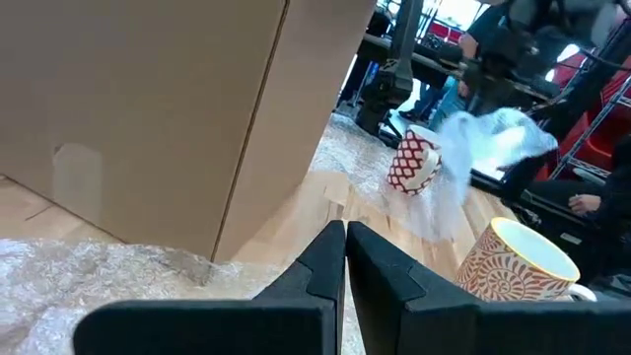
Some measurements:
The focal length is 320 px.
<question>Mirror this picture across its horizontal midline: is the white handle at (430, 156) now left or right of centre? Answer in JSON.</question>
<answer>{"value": "right"}</answer>
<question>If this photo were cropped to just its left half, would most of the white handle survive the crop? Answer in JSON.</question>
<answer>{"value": "no"}</answer>
